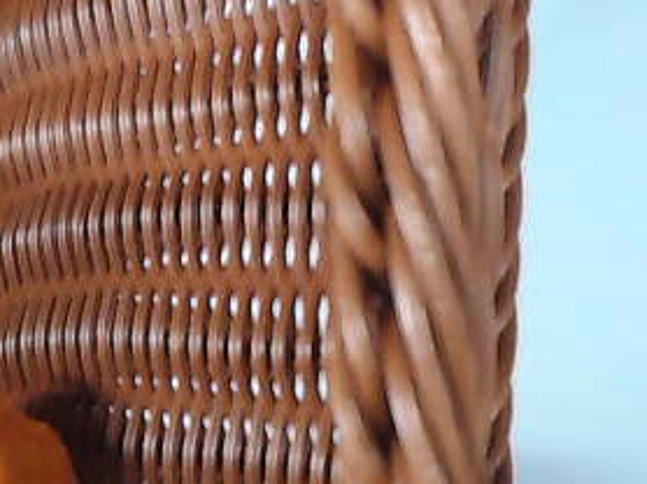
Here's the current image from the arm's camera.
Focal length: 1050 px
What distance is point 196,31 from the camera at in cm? 20.1
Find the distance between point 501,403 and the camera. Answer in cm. 11.5
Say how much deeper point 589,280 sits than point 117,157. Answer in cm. 11.4
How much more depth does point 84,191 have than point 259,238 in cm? 3.4
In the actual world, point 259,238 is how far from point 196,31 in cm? 4.4
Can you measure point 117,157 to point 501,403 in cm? 12.0
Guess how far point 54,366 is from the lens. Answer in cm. 22.0
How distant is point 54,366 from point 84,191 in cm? 3.6
